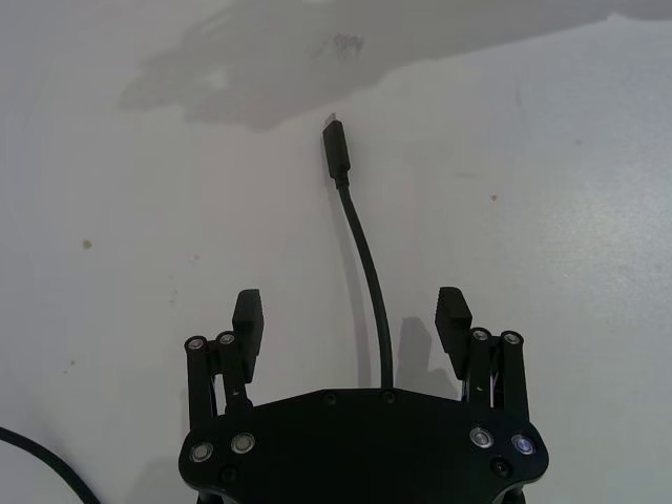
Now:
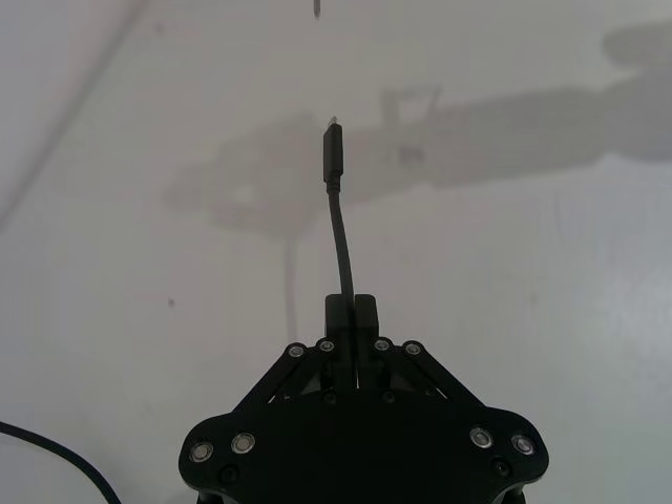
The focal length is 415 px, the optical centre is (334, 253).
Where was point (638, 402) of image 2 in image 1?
[606, 291]
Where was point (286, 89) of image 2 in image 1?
out of view
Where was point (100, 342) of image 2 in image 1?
out of view
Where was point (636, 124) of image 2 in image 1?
out of view
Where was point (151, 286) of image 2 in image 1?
[50, 219]
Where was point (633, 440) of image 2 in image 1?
[600, 331]
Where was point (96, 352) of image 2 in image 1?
out of view
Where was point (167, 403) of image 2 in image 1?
[80, 349]
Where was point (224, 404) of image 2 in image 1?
[145, 343]
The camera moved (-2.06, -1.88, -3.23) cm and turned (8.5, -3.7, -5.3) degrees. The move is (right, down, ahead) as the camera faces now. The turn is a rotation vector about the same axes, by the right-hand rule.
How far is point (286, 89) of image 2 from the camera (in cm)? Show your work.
Match in image 1: out of view, so can't triangulate
Depth by eye ≈ 33.4 cm
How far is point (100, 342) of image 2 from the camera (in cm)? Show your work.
Match in image 1: out of view, so can't triangulate
Depth by eye ≈ 25.4 cm
